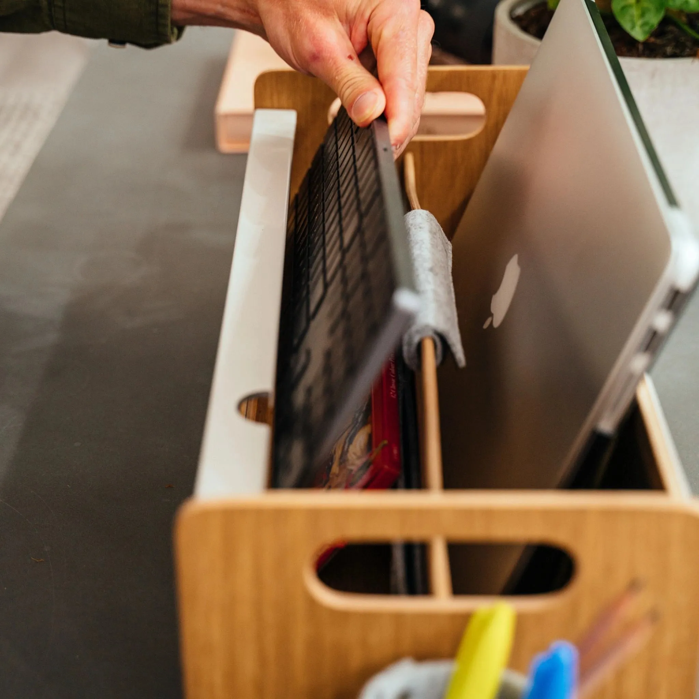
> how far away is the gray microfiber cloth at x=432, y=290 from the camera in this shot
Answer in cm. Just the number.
57.6
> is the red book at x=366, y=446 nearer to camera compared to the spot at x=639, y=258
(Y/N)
N
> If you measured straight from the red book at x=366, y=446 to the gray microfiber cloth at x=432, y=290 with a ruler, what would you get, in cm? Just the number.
8.2
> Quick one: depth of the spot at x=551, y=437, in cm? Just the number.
54.6
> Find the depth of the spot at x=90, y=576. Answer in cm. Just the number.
64.0
